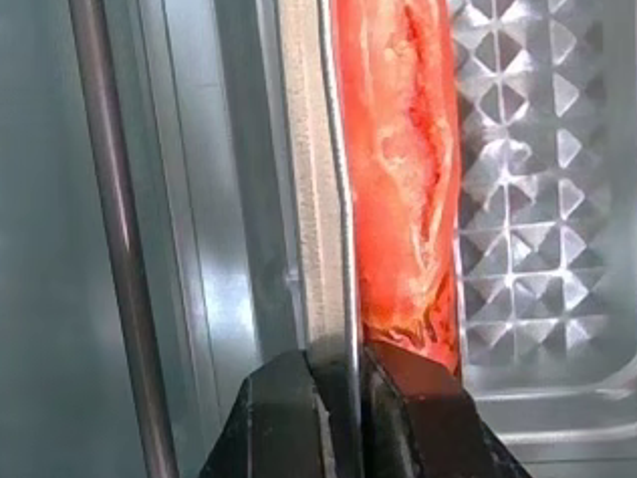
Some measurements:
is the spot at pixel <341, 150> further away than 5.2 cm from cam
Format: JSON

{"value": true}

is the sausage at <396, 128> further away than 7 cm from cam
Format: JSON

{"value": true}

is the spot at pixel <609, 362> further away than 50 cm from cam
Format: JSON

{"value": false}

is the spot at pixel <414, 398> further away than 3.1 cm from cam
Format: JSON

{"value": true}

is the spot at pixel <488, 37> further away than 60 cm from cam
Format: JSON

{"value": false}

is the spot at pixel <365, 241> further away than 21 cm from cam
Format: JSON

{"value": false}

